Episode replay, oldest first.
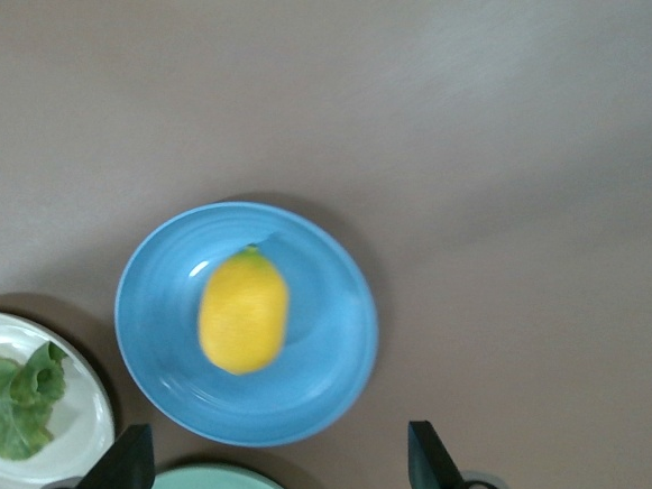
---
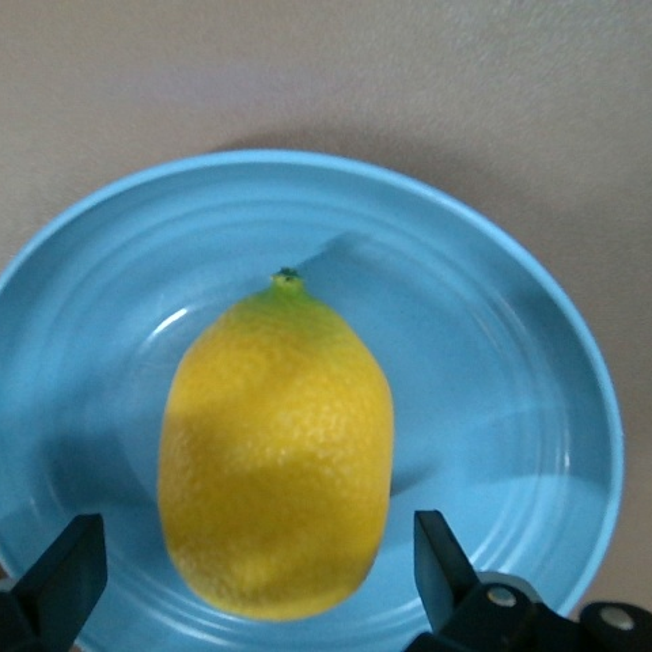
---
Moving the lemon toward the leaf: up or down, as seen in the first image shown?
down
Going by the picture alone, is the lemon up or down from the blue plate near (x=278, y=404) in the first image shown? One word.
up
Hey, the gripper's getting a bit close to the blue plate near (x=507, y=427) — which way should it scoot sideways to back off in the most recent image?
left
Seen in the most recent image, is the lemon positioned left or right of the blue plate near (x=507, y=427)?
left
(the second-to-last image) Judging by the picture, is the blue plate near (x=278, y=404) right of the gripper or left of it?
left
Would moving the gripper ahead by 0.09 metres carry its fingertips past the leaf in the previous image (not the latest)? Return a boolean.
false
